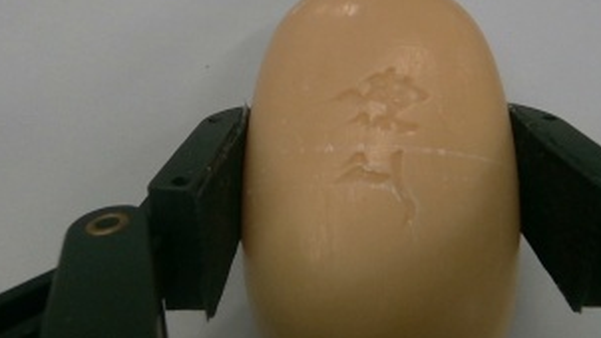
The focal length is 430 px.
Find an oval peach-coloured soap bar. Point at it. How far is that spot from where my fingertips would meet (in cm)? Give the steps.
Where the fingertips would meet: pixel (371, 136), depth ~ 11.2 cm
Oval peach-coloured soap bar: pixel (381, 225), depth ~ 7.3 cm
Forward = object depth - fingertip depth = 7.3 - 11.2 = -3.9 cm
Right of the fingertips ~ -0.2 cm
Down from the fingertips ~ 1.3 cm
Distance = sqrt(forward**2 + right**2 + down**2) = sqrt((-3.9)**2 + (-0.2)**2 + 1.3**2) = 4.1 cm
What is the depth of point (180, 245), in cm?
6.7
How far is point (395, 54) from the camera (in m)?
0.084
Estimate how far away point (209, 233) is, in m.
0.070
